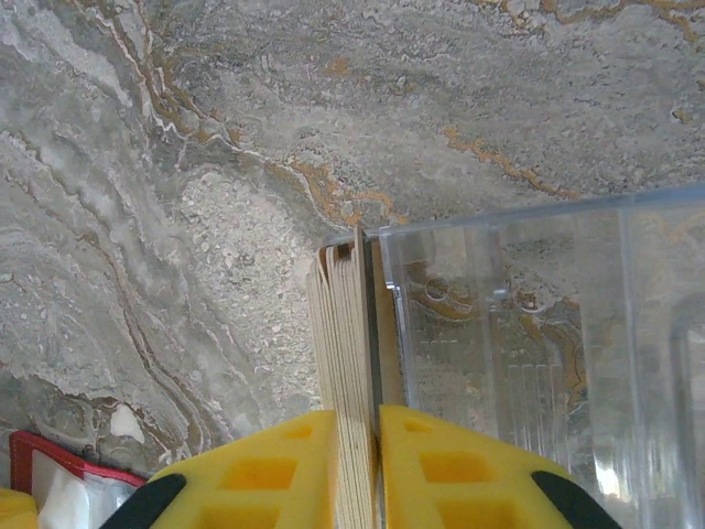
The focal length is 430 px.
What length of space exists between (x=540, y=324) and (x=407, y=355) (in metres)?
0.045

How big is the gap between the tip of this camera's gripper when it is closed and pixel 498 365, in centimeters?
6.8

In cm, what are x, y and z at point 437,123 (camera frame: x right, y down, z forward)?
(2.7, -4.6, 14.0)

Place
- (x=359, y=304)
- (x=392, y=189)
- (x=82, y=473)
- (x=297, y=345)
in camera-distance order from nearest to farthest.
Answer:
(x=359, y=304) < (x=392, y=189) < (x=297, y=345) < (x=82, y=473)

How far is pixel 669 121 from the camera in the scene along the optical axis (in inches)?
4.67

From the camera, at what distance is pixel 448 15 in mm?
135

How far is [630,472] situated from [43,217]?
26.7cm

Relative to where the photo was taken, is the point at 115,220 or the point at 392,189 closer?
the point at 392,189

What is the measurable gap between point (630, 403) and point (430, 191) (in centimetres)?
9.0

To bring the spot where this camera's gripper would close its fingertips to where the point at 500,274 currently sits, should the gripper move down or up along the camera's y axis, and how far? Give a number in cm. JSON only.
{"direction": "up", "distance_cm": 3.2}

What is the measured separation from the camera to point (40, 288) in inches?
8.56

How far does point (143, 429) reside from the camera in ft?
0.668

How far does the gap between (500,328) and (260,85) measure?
0.123 m

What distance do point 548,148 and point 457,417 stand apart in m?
0.093

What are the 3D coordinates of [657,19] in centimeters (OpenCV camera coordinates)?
(8.3, -6.7, 11.7)

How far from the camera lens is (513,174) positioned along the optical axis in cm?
13.4

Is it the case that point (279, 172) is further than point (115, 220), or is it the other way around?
point (115, 220)

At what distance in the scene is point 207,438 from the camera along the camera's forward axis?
0.190 metres

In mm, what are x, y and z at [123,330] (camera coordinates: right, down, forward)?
(-108, 31, 200)

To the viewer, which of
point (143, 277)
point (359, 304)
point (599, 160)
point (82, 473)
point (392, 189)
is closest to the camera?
point (359, 304)

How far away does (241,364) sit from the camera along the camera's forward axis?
7.05 inches

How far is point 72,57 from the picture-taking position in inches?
7.55

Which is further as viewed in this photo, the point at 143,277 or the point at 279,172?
the point at 143,277

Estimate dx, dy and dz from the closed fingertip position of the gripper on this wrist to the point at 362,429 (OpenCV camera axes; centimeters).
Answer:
(0.1, 0.2, 0.5)

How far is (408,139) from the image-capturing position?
0.144 m

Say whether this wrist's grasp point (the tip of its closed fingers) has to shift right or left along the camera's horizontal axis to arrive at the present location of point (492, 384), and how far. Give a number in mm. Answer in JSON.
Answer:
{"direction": "right", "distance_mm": 45}

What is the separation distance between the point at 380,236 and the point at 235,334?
7.6 centimetres
